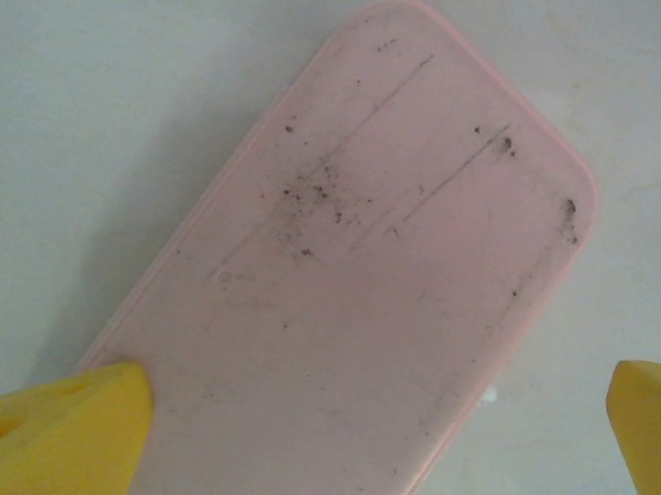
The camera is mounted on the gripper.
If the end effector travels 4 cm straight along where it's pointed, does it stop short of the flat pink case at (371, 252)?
no

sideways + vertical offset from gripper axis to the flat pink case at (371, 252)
0.2 cm left, 2.2 cm up

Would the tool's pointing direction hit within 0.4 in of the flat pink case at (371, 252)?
no

